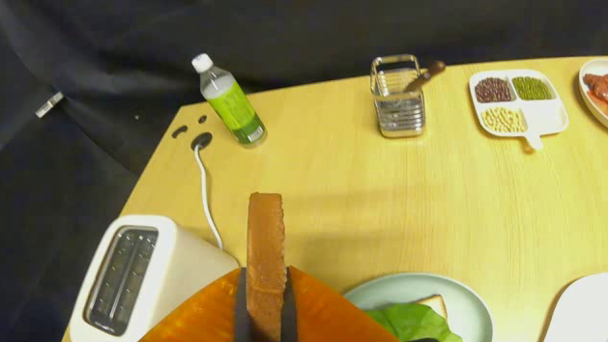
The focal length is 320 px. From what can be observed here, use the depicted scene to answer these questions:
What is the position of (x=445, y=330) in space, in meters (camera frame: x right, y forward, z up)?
(0.152, 0.269, -0.195)

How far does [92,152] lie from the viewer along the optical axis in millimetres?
838

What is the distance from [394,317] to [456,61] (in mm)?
566

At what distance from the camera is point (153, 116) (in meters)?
0.89

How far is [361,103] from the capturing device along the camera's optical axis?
0.58m

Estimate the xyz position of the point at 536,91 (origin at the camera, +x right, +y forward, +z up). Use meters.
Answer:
(0.403, 0.416, 0.140)

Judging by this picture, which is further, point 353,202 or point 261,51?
point 261,51

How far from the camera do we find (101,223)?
2.798ft

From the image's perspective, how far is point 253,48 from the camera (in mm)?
630

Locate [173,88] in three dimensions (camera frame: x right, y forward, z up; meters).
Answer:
(-0.352, 0.782, 0.255)

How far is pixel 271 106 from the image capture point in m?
0.67

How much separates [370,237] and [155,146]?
0.82 meters

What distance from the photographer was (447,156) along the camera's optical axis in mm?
442

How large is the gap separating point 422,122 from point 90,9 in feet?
2.52

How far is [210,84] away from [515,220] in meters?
0.51

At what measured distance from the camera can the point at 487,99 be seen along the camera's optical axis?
0.45 meters

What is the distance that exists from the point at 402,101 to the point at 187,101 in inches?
24.47

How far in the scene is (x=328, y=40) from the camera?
591 mm

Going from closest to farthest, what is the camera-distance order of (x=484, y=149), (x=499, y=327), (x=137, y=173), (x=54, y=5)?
1. (x=499, y=327)
2. (x=484, y=149)
3. (x=54, y=5)
4. (x=137, y=173)

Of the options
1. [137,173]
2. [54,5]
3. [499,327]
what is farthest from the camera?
[137,173]

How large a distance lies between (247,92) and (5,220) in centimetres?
80.5

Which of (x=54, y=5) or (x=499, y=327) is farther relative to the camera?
(x=54, y=5)
